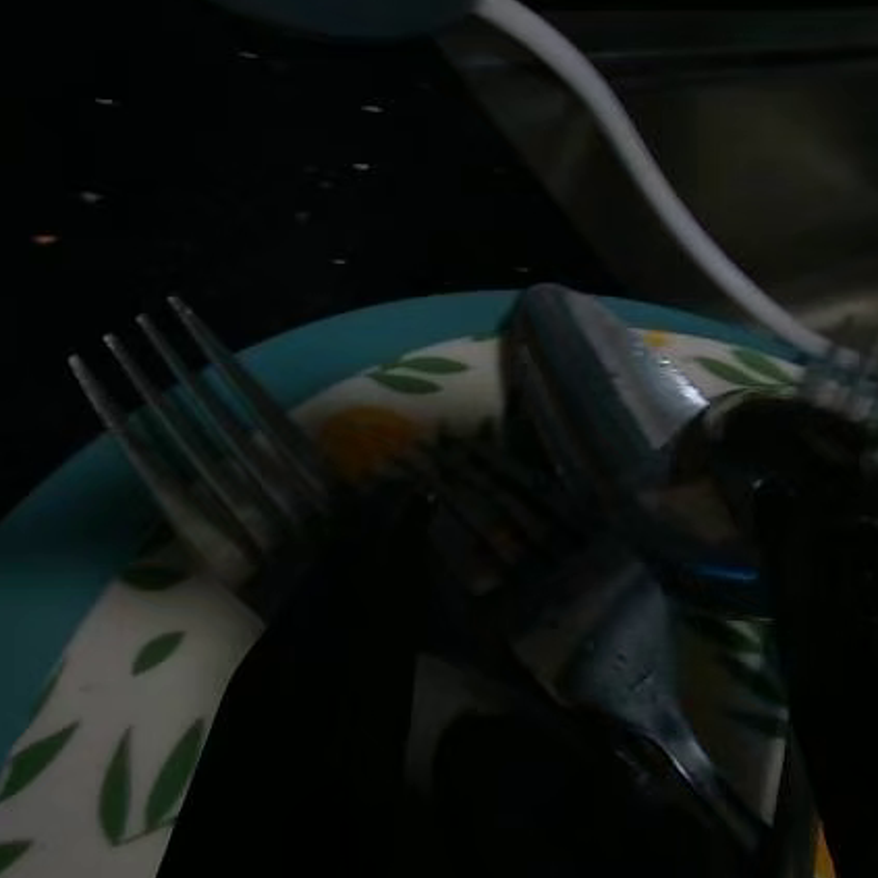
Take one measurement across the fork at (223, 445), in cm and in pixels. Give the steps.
Real size ≈ 2.1 cm
Edges: (153, 492), (280, 409)
Apparent size = sqrt((280 - 153)^2 + (492 - 409)^2) = 152 px
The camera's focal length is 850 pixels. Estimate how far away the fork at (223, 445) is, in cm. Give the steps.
Depth = focal length * real size / apparent size = 850 * 2.1 / 152 = 11.7 cm
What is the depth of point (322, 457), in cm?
11.9
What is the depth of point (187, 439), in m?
0.11
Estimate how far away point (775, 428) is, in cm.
12.2
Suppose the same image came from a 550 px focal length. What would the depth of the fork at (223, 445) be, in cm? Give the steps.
Depth = focal length * real size / apparent size = 550 * 2.1 / 152 = 7.6 cm
